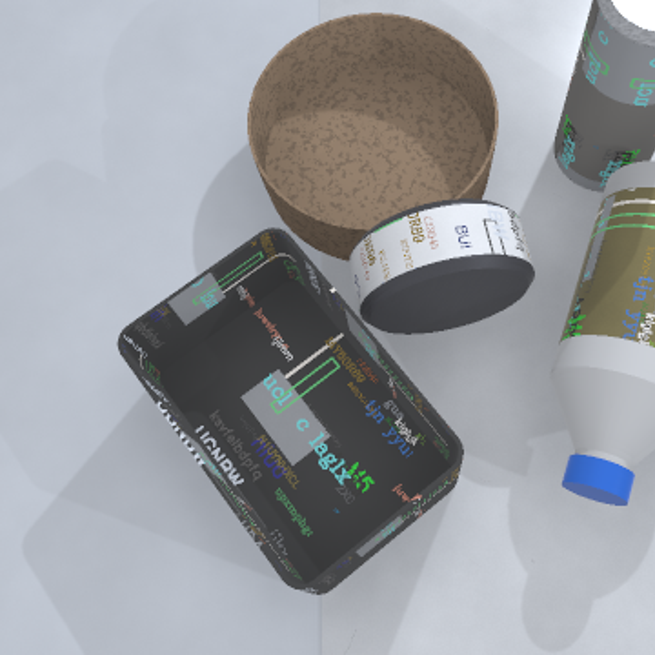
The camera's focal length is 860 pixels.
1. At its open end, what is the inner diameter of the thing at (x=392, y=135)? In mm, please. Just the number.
126
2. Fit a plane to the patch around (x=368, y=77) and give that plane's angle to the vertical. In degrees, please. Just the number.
90
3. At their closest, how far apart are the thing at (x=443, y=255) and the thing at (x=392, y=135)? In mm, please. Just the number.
8
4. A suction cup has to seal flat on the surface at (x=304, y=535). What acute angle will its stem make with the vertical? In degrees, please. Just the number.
0
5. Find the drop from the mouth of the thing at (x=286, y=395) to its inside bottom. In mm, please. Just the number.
61
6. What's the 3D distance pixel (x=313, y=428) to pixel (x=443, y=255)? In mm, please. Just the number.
119
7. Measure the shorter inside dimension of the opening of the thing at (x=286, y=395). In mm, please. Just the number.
88
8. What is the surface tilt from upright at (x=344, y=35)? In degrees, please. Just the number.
1
